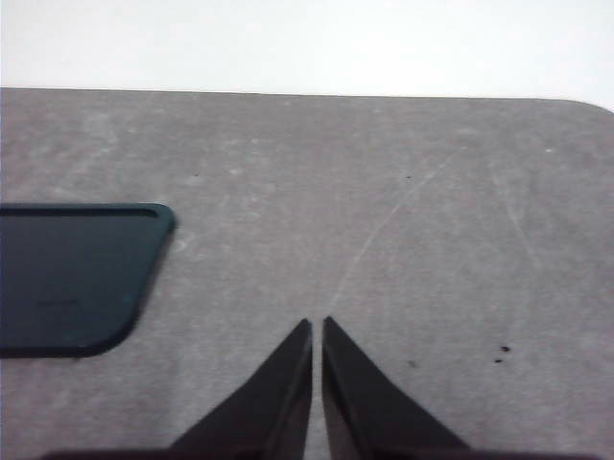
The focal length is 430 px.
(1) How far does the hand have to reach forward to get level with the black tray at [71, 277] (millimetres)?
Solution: 168
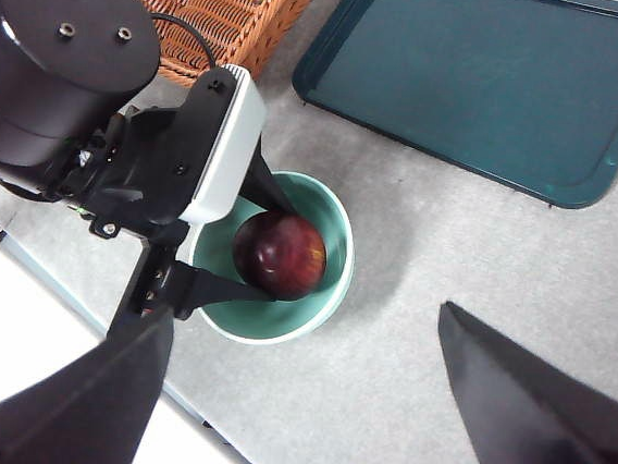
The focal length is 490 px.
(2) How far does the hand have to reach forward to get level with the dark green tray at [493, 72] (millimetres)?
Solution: 285
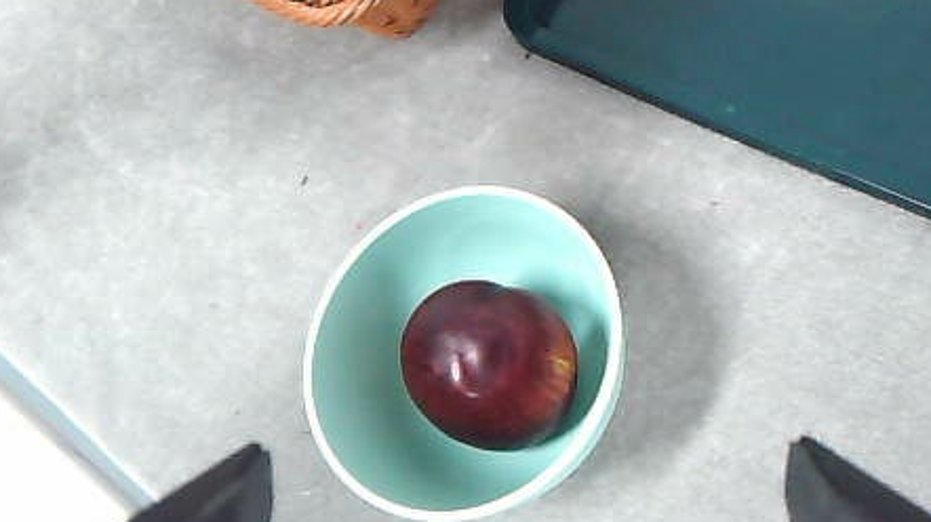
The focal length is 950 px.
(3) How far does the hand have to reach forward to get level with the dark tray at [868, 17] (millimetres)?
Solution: 282
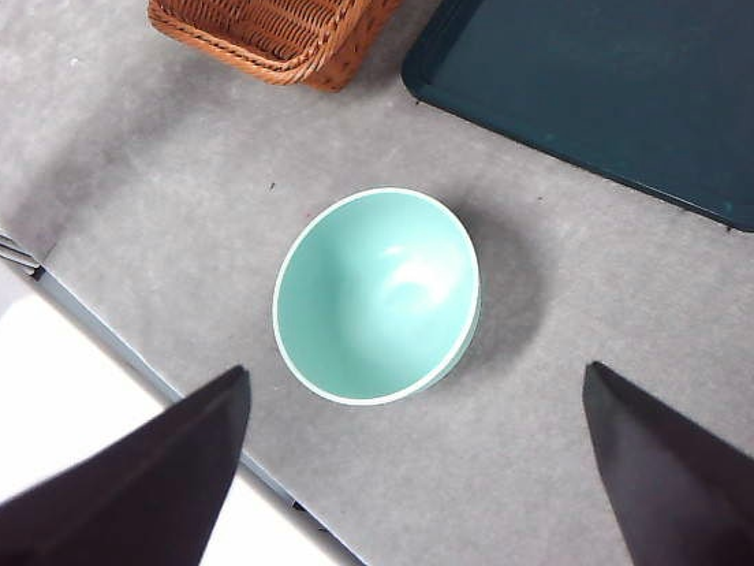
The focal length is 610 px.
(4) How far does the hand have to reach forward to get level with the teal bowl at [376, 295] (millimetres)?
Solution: 241
